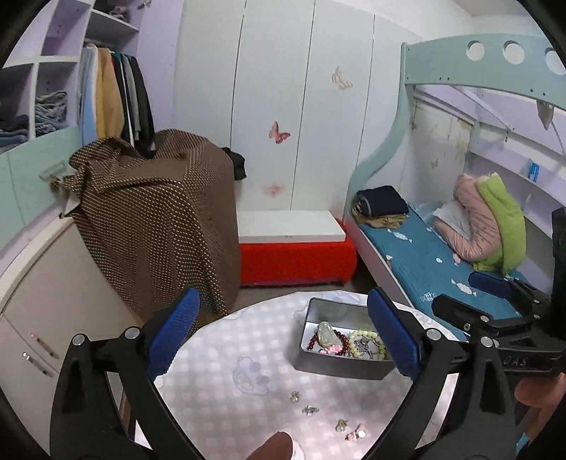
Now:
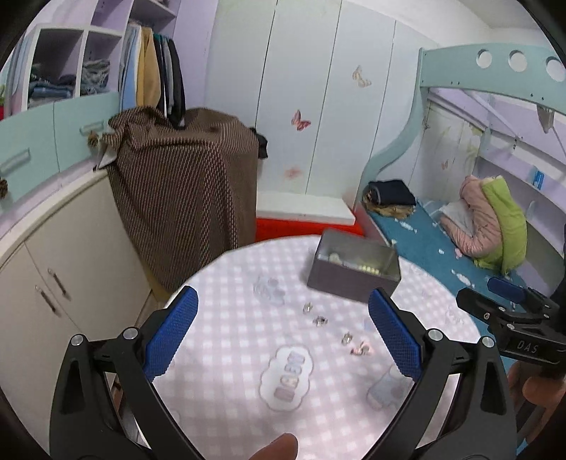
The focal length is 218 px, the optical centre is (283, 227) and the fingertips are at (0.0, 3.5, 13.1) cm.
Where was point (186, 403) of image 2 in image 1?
out of view
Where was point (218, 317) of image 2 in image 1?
[198, 413]
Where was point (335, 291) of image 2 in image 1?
[326, 371]
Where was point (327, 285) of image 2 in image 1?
[316, 369]
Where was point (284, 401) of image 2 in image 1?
out of view
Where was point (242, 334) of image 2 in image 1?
[225, 431]
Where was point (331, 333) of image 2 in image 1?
[323, 421]
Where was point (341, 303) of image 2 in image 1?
[334, 384]
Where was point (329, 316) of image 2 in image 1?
[320, 402]
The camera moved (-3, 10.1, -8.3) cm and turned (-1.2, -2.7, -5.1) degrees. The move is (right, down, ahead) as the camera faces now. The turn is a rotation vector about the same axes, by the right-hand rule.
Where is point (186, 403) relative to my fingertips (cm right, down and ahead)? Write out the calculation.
In image 1: out of view, so can't triangulate
Depth by eye ≈ 16.7 cm
Right of the camera ≈ -11.0 cm
Down from the camera ≈ 19.9 cm
From the fingertips = (right, down, depth) - fingertips = (-11.0, 19.9, 16.7) - (0.0, 3.5, 13.1) = (-11.0, 16.4, 3.6) cm
Would the fingertips close on that exact spot? no
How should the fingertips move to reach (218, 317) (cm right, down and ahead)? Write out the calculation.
In image 1: (198, 413)
Lens distortion: too large to triangulate
Depth by eye ≈ 28.3 cm
Right of the camera ≈ -9.4 cm
Down from the camera ≈ 12.8 cm
From the fingertips = (right, down, depth) - fingertips = (-9.4, 12.8, 28.3) - (0.0, 3.5, 13.1) = (-9.4, 9.3, 15.2) cm
Would the fingertips close on that exact spot? no
